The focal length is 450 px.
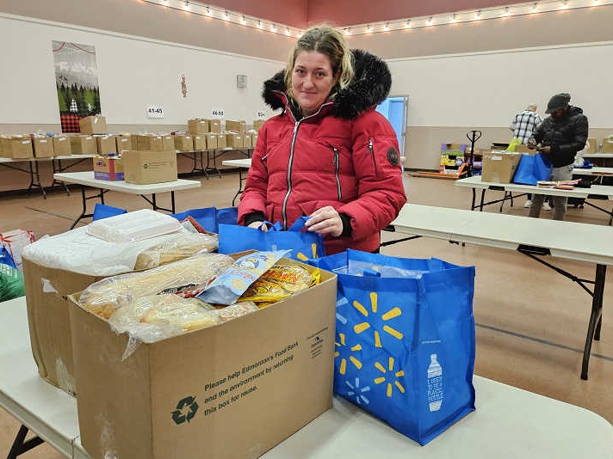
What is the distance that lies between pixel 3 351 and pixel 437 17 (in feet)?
38.7

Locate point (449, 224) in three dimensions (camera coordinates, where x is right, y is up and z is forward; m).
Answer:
(0.89, 0.03, 2.79)

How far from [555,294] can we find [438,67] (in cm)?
874

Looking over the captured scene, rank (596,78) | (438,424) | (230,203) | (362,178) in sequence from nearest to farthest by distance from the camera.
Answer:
1. (438,424)
2. (362,178)
3. (230,203)
4. (596,78)

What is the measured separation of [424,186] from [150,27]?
6229mm

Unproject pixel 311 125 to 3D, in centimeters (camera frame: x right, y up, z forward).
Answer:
(2, 33, 143)

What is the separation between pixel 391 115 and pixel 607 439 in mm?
12041

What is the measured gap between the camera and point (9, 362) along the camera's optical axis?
1.02 meters

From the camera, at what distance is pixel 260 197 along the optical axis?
158 centimetres

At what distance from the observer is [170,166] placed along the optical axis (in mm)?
4392

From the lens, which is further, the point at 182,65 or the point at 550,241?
the point at 182,65

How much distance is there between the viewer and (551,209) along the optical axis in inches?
269

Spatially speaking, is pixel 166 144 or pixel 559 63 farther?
pixel 559 63

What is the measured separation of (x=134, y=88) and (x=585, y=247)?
8.27 m

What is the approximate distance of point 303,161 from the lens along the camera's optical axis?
142cm

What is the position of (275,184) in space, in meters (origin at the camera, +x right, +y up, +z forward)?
(-0.10, 0.15, 1.50)

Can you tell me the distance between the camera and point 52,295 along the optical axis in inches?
34.0

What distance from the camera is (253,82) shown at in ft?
35.7

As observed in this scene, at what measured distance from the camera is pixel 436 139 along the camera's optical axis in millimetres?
11347

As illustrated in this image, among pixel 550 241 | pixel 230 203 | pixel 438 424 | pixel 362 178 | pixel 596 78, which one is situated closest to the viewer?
pixel 438 424

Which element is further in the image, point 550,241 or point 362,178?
point 550,241

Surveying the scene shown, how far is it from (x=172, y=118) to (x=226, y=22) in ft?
9.02

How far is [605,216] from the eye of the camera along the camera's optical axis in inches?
252
